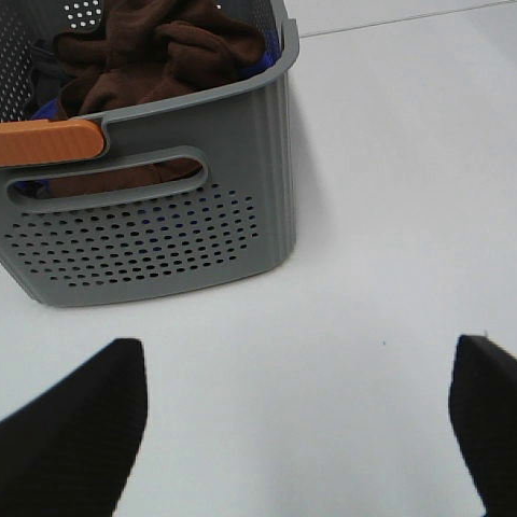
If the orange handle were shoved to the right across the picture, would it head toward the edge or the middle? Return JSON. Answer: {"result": "the middle"}
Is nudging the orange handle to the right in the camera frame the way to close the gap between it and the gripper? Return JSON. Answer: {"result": "yes"}
